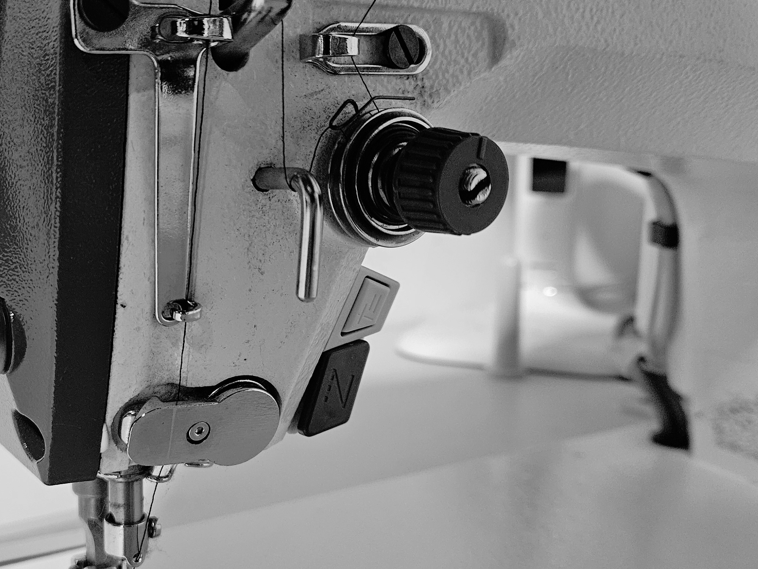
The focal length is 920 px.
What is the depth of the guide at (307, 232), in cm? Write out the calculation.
Opposite edges: (262, 166), (314, 299)
Physical span ≈ 2.8 cm
Span in the image = √((314 - 262)² + (299 - 166)²) = 143 px
Distance from the camera = focal length × physical span / span in the image = 920 × 2.8 / 143 = 18.0 cm
